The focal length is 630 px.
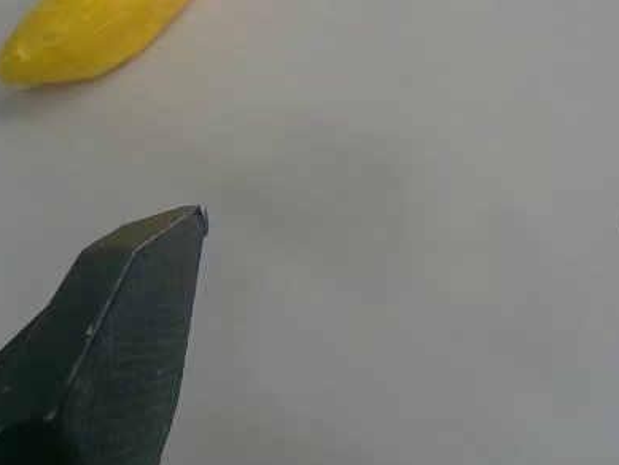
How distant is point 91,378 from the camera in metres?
0.063

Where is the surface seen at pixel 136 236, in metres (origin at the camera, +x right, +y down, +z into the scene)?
(-0.022, 0.000, 0.081)

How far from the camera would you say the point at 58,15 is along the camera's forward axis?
0.608 ft

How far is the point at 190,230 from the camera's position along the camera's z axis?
0.095 metres

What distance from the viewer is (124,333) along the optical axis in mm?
70

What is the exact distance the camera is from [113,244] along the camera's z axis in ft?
0.257

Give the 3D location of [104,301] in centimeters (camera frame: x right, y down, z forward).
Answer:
(-2.1, 0.7, 6.7)

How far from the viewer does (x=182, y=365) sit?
90mm

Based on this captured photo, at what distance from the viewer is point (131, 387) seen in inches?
2.81

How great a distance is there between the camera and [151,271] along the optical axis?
0.079m

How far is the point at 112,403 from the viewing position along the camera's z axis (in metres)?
0.067

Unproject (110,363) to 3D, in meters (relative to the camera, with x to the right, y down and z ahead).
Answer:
(-0.020, 0.013, 0.067)
